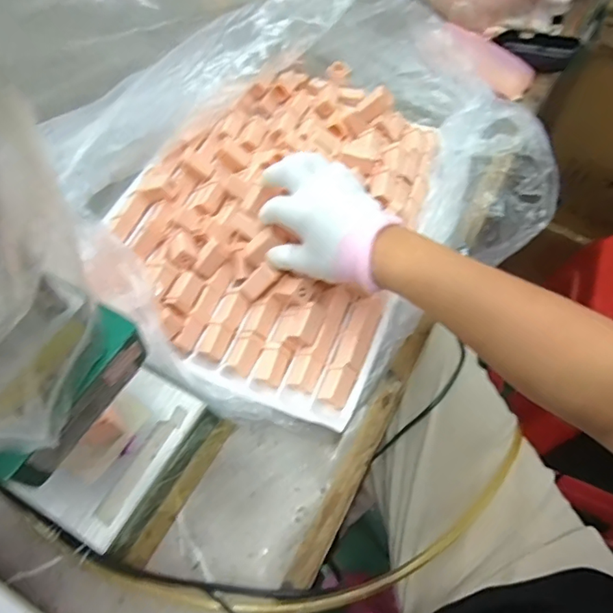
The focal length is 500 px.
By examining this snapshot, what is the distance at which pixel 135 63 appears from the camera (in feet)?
2.179

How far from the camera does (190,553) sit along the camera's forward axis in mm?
383

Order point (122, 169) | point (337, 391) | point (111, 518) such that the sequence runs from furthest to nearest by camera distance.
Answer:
point (122, 169) > point (337, 391) > point (111, 518)

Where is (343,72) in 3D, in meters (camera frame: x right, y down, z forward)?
(0.047, -0.293, 0.625)

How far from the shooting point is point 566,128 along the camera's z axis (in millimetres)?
793

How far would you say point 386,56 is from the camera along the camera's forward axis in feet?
2.075

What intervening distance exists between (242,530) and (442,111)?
0.509m

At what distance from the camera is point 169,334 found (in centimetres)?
43.8

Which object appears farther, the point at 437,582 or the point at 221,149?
the point at 221,149

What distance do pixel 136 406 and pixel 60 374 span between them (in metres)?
0.173

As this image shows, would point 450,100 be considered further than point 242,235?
Yes

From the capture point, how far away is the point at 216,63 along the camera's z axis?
1.770ft

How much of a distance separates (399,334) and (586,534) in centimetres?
28.7

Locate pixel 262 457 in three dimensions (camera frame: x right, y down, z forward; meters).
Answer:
(-0.037, 0.127, 0.421)

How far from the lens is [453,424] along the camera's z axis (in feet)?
1.663

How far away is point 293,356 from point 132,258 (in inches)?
6.47

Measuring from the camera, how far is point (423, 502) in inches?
19.11

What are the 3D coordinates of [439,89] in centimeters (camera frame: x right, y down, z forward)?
(15.9, -25.9, 59.7)

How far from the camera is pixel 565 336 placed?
0.348 meters

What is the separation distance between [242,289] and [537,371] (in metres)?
0.257

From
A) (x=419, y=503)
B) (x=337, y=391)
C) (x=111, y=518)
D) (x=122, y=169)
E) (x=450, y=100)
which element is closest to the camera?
(x=111, y=518)

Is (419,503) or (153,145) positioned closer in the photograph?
(419,503)

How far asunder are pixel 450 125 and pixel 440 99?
0.071 meters
